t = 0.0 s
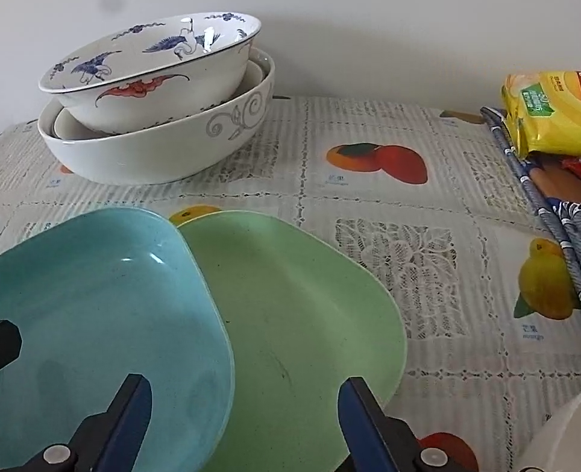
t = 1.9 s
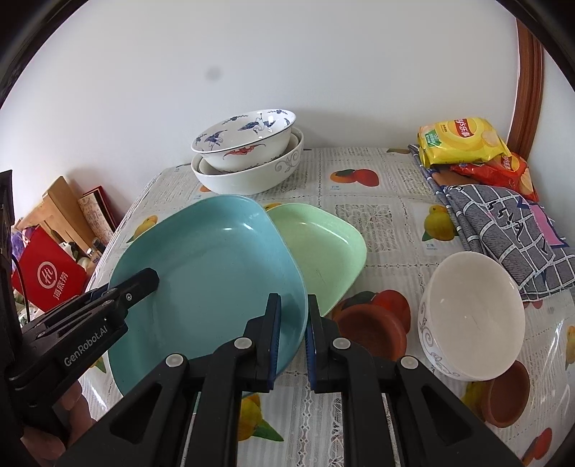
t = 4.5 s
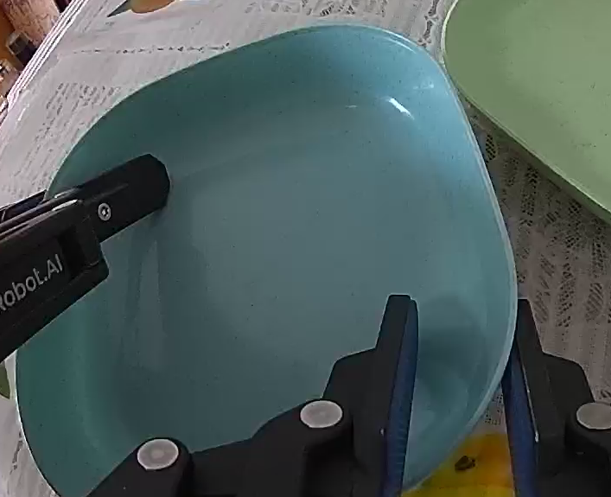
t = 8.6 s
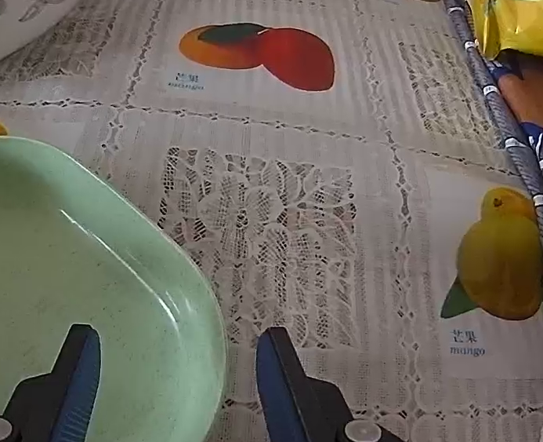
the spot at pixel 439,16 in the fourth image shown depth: 0.314 meters.
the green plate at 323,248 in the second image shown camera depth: 0.269 meters.
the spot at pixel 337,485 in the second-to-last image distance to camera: 0.073 meters.
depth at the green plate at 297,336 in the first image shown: 0.188 meters.
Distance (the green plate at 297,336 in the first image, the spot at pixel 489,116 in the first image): 0.337 meters.
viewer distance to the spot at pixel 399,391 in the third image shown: 0.089 meters.
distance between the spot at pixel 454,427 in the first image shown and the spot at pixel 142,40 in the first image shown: 0.401 meters.
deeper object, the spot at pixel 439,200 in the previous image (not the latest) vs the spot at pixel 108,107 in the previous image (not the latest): The spot at pixel 108,107 in the previous image (not the latest).
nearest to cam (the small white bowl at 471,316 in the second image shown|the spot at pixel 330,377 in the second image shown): The spot at pixel 330,377 in the second image shown.
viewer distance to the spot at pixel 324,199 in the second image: 0.324 meters.
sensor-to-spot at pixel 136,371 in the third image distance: 0.165 meters.
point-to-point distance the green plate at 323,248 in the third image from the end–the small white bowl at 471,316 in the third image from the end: 0.201 meters.
